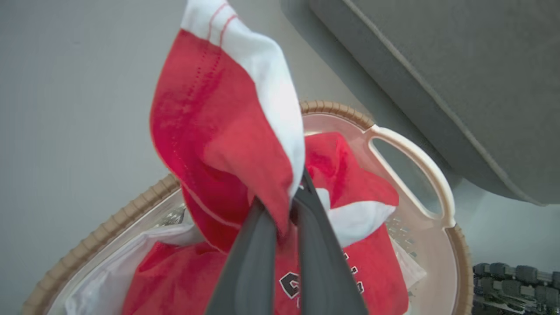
### Depth of the spot at (x=454, y=37) from the viewer in cm? Answer in JSON.
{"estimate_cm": 22.9}

### What's the z-distance of the spot at (x=469, y=132) from the camera in cm? Answer in JSON.
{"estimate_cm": 27.4}

### Tell me the distance from the viewpoint to the spot at (x=464, y=262). I need it in cm. Answer in JSON.
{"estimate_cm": 17.5}

### How far would I have to move to get from the spot at (x=469, y=132) to the spot at (x=482, y=125) in a straight line in cm? Answer in JSON.
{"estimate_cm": 1.8}

### Estimate how far from the lens the spot at (x=482, y=125) is. I need it in cm. Answer in JSON.
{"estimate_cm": 25.7}

### distance camera the spot at (x=455, y=49)
I need it in cm. Answer in JSON.
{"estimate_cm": 23.4}

### What's the camera's distance to the spot at (x=79, y=262) in cm? Answer in JSON.
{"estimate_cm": 12.1}

